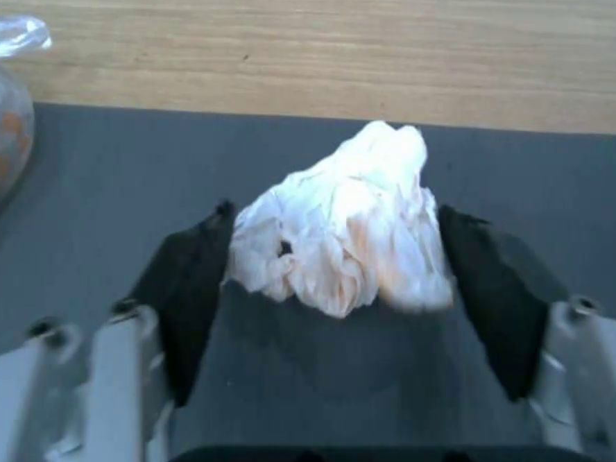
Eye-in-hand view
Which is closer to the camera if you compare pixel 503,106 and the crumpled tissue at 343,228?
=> the crumpled tissue at 343,228
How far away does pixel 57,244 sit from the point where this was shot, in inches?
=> 5.2 in
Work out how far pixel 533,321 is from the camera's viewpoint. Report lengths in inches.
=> 3.2 in
